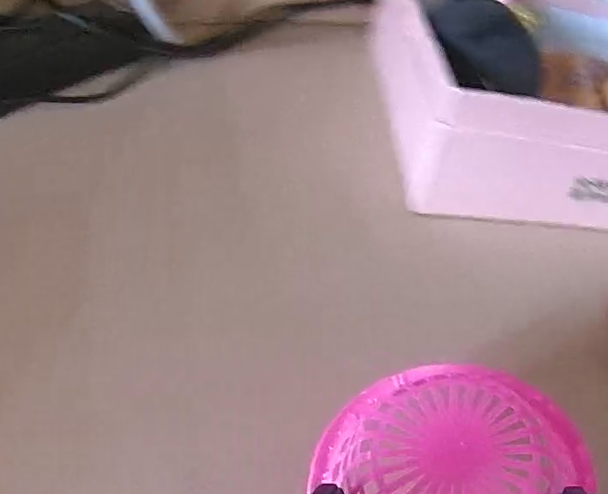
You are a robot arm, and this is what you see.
- From where this photo was taken, how far away is the spot at pixel (x=259, y=388)?
- Around 217 millimetres.
- how far between the spot at pixel (x=409, y=44) and the pink box at (x=574, y=183)
- Around 117 millimetres.
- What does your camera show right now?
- A bright pink slotted basket and an open pale pink box sit on a plain beige-brown surface, with dark cables in the upper left.
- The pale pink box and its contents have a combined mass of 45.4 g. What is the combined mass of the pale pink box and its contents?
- Their combined mass is 45.4 g.
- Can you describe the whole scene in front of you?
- You are looking down at a mostly bare beige-brown surface, and the picture is a little blurry. A bright pink round basket with a slotted pattern is at the bottom, partly cut off by the edge of the view. An open pale pink box holding a dark item and other things is at the upper right, and dark cables run across the upper left.
- what's the real distance the spot at pixel (x=195, y=346) to the pink strainer at (x=448, y=466)
- Around 117 millimetres.
